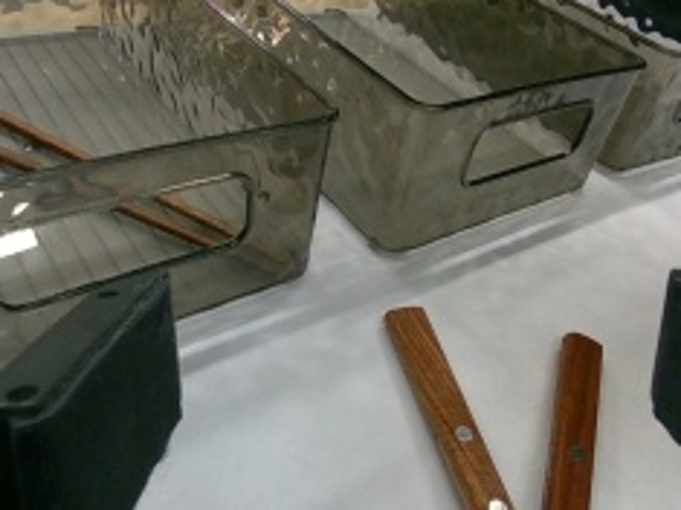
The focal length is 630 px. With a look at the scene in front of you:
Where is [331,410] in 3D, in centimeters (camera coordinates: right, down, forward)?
(-0.3, 5.4, 21.8)

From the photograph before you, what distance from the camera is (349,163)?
0.282 metres

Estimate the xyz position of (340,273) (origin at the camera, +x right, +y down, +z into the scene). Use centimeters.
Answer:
(0.0, 0.8, 27.2)

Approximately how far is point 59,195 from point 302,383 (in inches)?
4.01

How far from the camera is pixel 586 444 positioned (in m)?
0.207

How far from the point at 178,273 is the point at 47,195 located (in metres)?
0.057

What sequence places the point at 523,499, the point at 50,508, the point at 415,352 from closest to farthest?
the point at 50,508 < the point at 523,499 < the point at 415,352

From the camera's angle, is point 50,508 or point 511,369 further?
point 511,369

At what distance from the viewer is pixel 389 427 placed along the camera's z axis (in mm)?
216

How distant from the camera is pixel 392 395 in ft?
0.745

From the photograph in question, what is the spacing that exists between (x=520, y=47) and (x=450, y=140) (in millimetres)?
158

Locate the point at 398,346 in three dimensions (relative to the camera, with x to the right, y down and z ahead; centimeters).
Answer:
(2.2, 3.4, 23.6)

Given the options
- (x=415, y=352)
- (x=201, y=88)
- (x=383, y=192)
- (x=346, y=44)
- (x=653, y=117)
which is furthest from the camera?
(x=346, y=44)

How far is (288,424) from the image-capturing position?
211 mm

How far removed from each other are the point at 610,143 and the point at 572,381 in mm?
191

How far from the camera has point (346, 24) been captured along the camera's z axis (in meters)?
0.489

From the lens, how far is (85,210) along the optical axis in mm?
183

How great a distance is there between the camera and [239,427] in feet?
0.682

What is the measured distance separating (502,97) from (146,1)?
7.86 inches

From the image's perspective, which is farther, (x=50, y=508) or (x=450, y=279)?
(x=450, y=279)

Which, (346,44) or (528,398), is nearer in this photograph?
(528,398)

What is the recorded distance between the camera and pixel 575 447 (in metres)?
0.205

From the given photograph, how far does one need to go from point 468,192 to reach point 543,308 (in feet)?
0.202
